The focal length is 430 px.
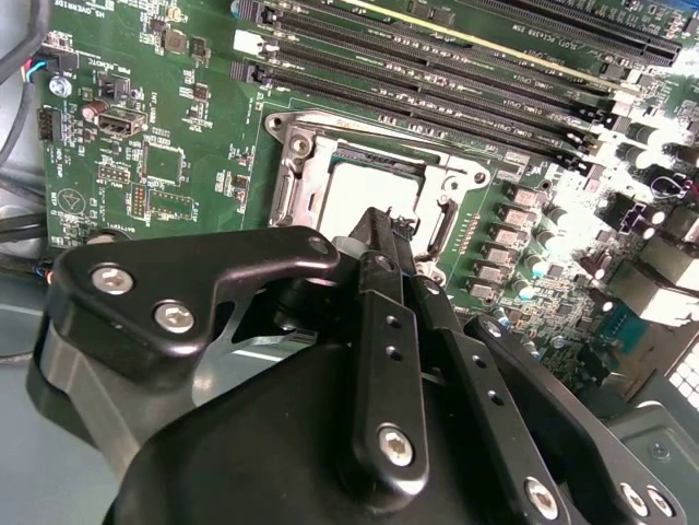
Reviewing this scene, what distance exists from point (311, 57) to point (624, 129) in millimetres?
129

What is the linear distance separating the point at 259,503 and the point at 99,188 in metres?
0.184

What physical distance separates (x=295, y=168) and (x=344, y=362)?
0.121 m

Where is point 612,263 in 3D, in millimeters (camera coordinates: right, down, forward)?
(137, 1, 222)

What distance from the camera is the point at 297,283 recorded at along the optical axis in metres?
0.108

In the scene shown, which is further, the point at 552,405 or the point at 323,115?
the point at 323,115

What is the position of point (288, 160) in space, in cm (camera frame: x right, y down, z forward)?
(-2.6, -4.3, 18.7)

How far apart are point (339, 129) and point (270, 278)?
102 mm

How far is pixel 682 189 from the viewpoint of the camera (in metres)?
0.184

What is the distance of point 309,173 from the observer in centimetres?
18.7

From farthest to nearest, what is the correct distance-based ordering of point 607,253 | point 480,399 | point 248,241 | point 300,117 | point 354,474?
point 607,253 → point 300,117 → point 248,241 → point 480,399 → point 354,474

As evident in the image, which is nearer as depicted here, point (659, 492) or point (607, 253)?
point (659, 492)

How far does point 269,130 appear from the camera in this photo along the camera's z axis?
18.4 centimetres

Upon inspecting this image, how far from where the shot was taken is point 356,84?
6.88 inches

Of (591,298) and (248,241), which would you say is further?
(591,298)

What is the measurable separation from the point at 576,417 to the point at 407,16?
14.9 cm

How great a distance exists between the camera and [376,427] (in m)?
0.065

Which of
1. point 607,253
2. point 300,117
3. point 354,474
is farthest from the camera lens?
point 607,253

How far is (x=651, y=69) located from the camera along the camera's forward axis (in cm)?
17.7

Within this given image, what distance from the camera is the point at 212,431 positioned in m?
0.062

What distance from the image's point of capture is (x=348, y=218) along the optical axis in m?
0.197

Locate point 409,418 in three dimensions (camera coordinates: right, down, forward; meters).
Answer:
(0.010, 0.026, 0.070)

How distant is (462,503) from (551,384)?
49 mm
